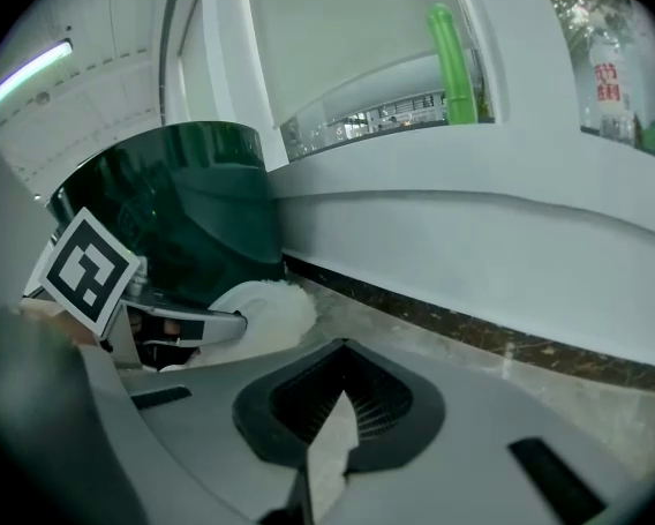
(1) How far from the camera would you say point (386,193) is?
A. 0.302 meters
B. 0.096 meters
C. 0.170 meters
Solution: A
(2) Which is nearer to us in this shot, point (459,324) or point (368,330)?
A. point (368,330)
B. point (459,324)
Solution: B
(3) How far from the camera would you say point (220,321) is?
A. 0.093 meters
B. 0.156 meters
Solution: B
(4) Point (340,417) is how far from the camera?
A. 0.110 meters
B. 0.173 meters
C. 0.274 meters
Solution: C
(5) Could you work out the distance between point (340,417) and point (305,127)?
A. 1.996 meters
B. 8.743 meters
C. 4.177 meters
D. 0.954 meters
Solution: D
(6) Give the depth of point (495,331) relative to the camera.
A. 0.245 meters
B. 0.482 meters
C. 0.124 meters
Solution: A
